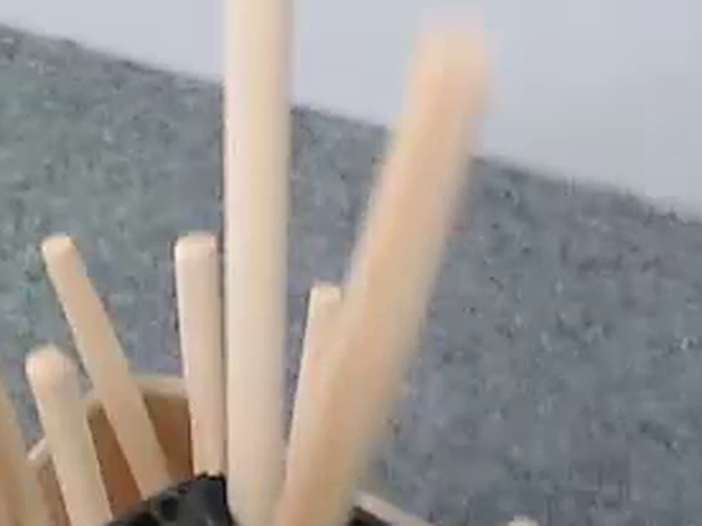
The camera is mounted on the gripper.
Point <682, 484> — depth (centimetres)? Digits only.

35.2

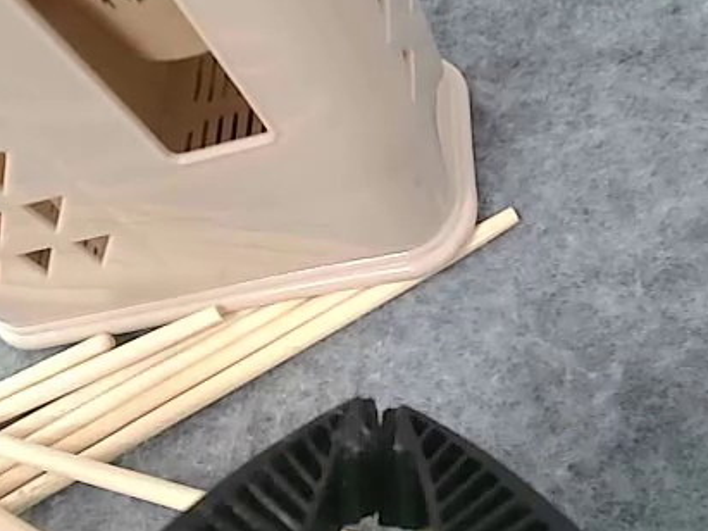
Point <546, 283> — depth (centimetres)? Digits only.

18.4

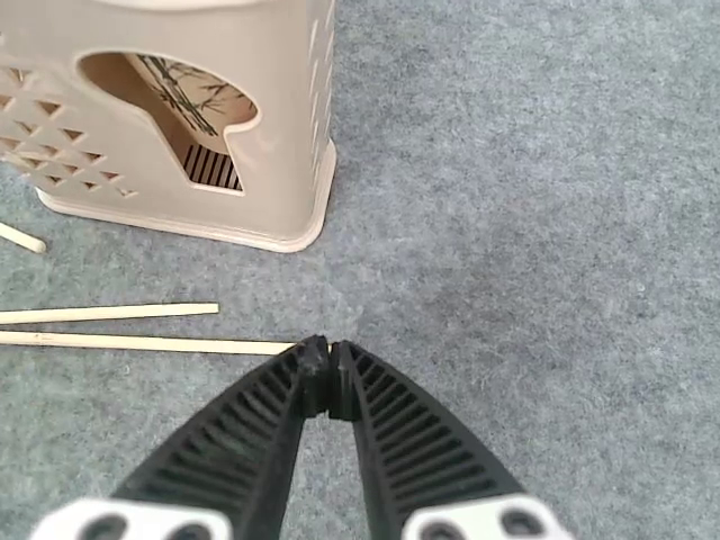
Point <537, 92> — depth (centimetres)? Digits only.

29.6

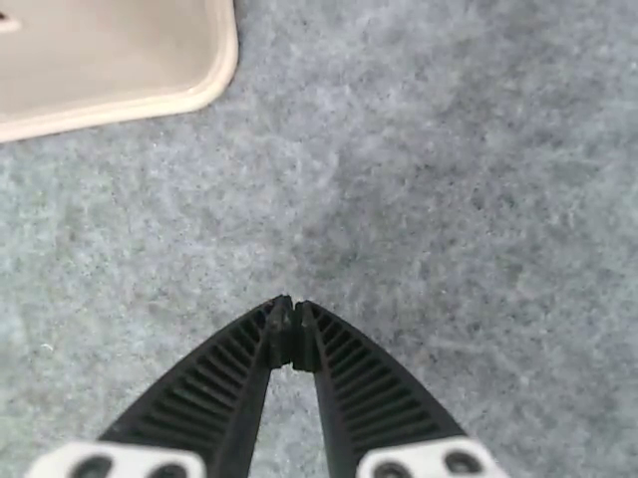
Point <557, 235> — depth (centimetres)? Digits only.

12.6

